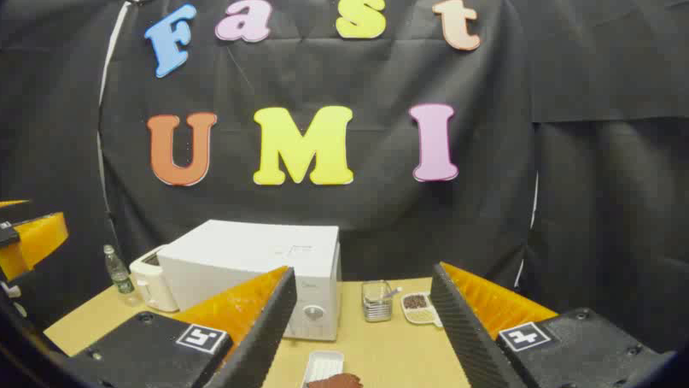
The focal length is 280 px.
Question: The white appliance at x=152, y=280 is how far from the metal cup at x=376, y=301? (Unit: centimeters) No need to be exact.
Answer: 60 cm

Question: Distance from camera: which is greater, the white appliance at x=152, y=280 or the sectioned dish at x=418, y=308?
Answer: The sectioned dish

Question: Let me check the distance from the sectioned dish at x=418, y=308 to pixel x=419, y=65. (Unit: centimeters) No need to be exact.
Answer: 93 cm

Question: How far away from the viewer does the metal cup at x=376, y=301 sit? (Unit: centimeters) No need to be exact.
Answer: 70 cm

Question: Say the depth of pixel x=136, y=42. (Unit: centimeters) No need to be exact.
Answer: 72 cm

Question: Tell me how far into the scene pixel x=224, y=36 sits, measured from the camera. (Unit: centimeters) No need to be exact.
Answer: 83 cm

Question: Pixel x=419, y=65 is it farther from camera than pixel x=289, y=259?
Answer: Yes

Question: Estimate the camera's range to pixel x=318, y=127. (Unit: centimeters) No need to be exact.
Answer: 94 cm

